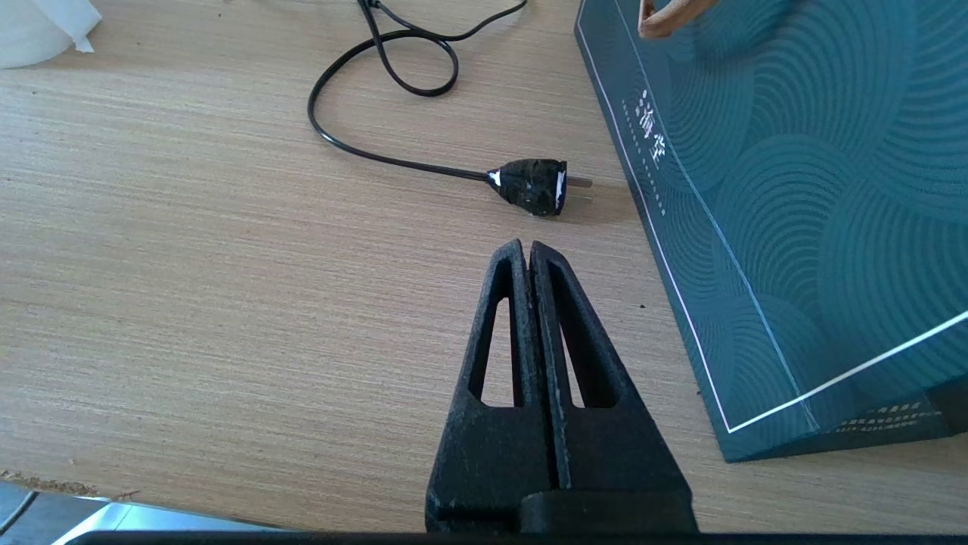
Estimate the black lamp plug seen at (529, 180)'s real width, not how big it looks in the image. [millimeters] About 38 mm.
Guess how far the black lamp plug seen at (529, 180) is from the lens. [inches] About 9.9 in.
